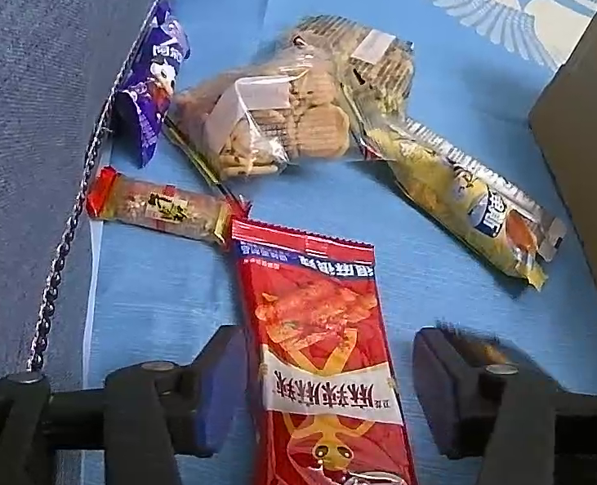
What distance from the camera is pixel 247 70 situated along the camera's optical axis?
10.56 inches

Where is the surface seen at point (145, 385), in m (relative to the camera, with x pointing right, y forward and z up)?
(-0.025, 0.097, -0.024)

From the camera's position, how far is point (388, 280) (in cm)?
27.4

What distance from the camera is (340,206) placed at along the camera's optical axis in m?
0.297

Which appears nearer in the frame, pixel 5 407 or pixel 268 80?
pixel 5 407

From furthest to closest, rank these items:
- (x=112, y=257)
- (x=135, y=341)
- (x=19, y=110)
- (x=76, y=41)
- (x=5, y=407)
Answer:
(x=112, y=257) > (x=135, y=341) > (x=76, y=41) > (x=19, y=110) > (x=5, y=407)

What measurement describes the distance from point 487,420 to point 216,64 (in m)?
0.301

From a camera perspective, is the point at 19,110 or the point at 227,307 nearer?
the point at 19,110

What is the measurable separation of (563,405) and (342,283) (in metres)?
0.161

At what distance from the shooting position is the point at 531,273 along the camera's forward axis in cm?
28.4

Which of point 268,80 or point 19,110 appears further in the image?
point 268,80

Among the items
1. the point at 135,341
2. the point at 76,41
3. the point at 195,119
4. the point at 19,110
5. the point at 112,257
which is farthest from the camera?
the point at 195,119

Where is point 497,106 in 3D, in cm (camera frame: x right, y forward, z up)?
(14.6, 42.1, 9.9)

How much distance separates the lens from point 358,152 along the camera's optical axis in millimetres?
280

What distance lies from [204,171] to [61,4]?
0.462 feet

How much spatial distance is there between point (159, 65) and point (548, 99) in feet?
0.889

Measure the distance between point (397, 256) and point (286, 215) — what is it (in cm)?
5.6

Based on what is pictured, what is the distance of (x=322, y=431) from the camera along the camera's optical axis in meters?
0.198

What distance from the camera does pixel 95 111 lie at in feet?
0.694

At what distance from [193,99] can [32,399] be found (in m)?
0.212

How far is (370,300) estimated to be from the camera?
0.248m

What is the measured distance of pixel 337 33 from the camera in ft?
1.161

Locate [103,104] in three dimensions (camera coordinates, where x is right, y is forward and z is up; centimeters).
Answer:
(-7.7, 22.5, 5.3)
